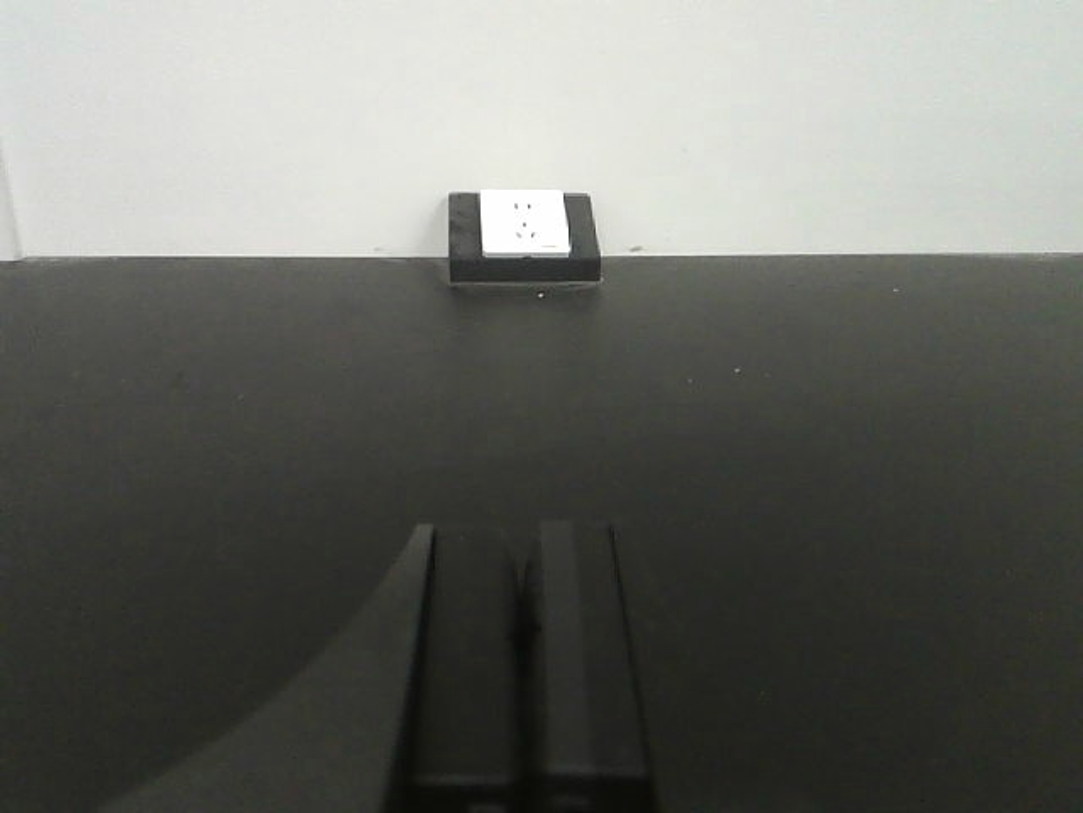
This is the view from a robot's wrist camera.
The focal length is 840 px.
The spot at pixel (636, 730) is 7 in above the table.
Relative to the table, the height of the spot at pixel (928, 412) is 0 in.
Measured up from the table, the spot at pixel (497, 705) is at 7 in.
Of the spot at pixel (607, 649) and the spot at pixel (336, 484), the spot at pixel (607, 649) is higher.
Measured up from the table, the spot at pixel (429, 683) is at 7 in.
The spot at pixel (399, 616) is 7 in above the table.
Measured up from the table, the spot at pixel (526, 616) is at 7 in.
